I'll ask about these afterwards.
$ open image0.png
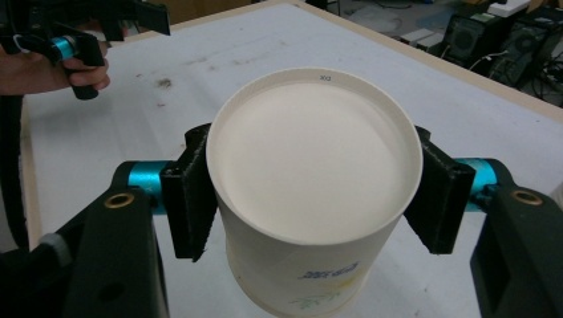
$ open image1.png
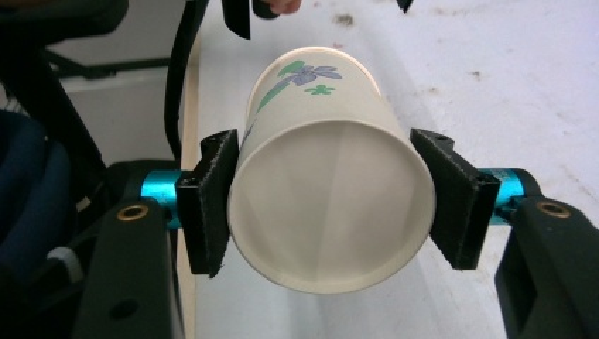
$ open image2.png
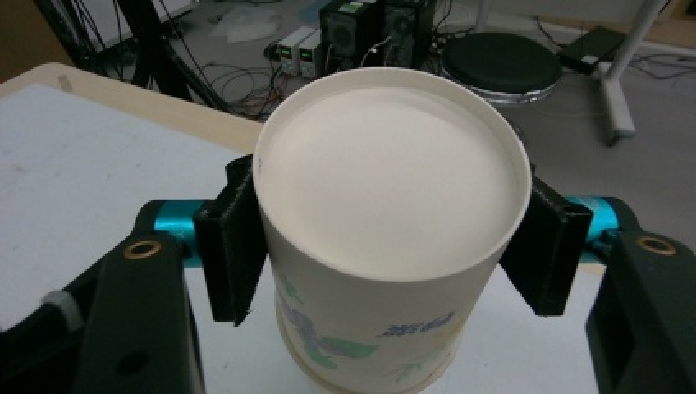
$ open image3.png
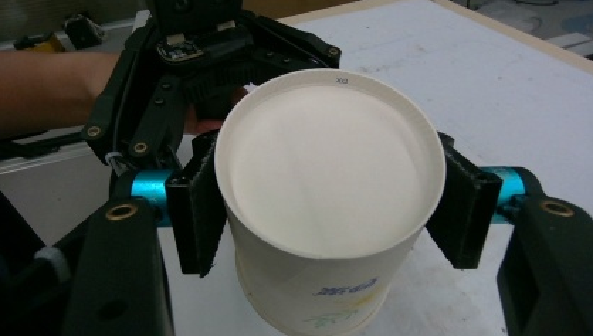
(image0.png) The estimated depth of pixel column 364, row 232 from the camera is 7.8 cm.
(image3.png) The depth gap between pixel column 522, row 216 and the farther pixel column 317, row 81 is 3.7 cm.
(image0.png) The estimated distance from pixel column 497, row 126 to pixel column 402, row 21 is 218.7 cm.
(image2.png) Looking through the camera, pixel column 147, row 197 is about 36.5 cm away.
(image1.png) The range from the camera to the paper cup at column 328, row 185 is 7.9 cm.
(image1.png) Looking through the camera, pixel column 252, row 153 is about 7.7 cm away.
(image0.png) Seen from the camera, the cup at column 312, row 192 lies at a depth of 8.5 cm.
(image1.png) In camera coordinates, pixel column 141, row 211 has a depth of 7.0 cm.
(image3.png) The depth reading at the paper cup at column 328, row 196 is 8.3 cm.
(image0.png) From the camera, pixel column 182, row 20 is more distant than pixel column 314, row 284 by 162.5 cm.
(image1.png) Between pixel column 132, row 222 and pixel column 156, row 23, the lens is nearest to pixel column 132, row 222.
